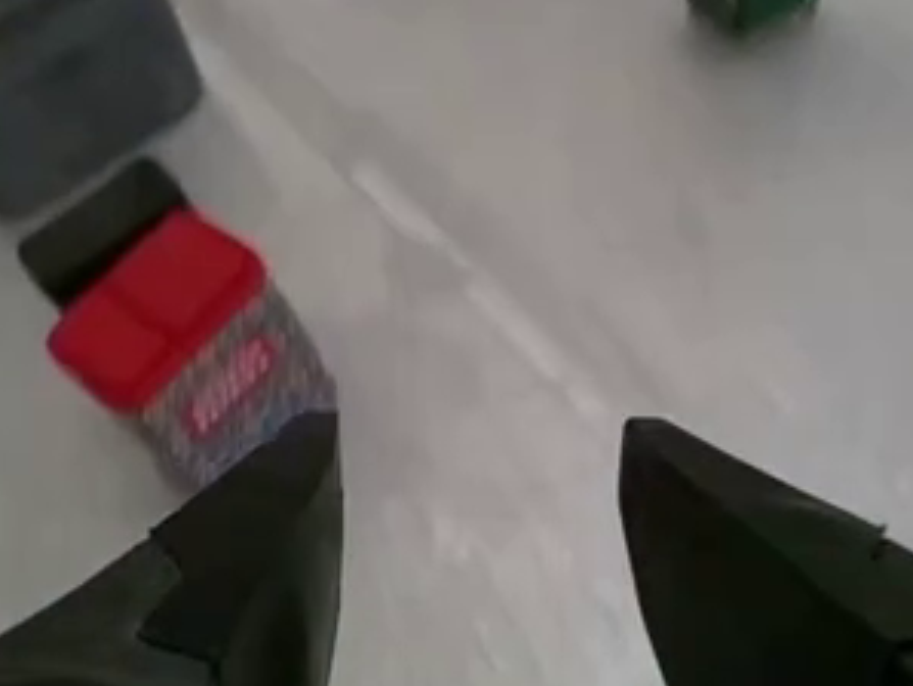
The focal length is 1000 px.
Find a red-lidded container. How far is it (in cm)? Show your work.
Position in the image: (182, 344)
Edges: (133, 419), (271, 289)
Apparent size = √((271 − 133)² + (419 − 289)²) = 190 px
Physical size ≈ 5.9 cm
Depth = focal length × physical size ÷ apparent size = 1000 × 5.9 ÷ 190 = 31.1 cm
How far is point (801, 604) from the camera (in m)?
0.068
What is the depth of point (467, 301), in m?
0.386
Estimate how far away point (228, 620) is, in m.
0.062
